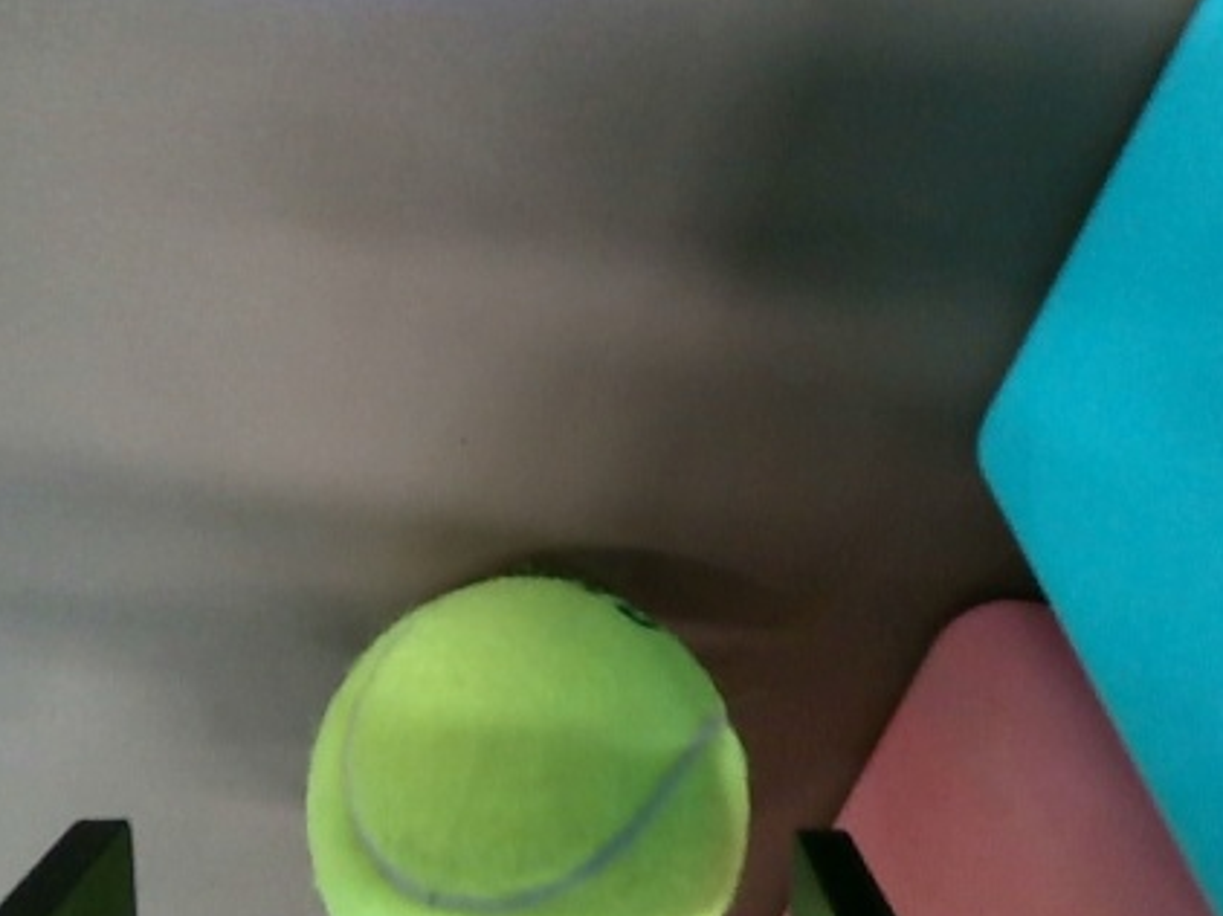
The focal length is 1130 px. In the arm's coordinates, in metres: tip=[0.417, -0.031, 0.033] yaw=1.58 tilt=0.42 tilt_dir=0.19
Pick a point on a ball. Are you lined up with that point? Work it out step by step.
Ball: pixel (526, 804)
Where the gripper would land: (472, 850)
Gap right in the image ≈ 0.008 m
Gap up in the image ≈ 0.020 m
Image right, in the arm's axes = (cos(yaw), sin(yaw)) = (cos(1.58), sin(1.58)) = (-0.009, 1.000)
Image up, in the arm's axes = (-sin(yaw), cos(yaw)) = (-1.000, -0.009)
Move = gap right × image right + gap up × image up = 0.008 × (-0.009, 1.000) + 0.020 × (-1.000, -0.009) = (-0.020, 0.008) m
Goal = tip + move = (0.417, -0.031) + (-0.020, 0.008) = (0.397, -0.023) m
Length of the move = √((-0.020)² + 0.008²) = 0.022 m
Lined up (within 0.02 m)? 0.022 ≥ 0.02, so no
